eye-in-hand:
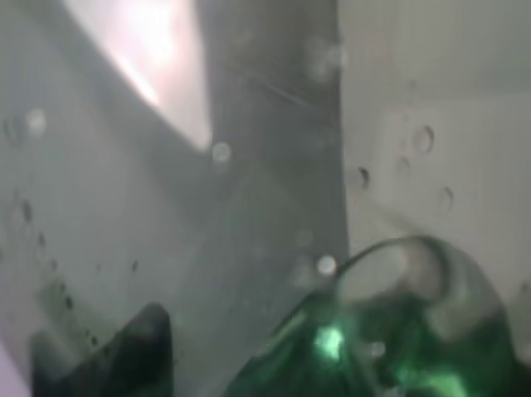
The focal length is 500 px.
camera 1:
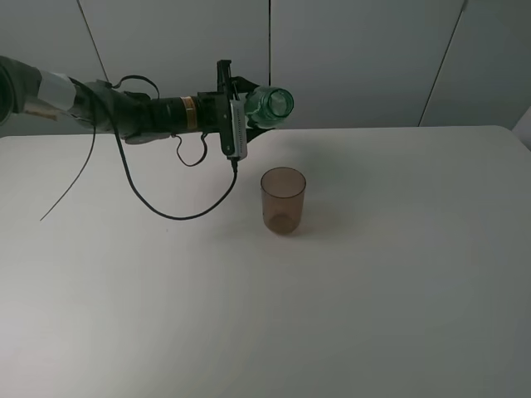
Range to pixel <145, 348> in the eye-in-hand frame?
~10.0 cm.
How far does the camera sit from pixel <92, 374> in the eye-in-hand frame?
~9.0 cm.
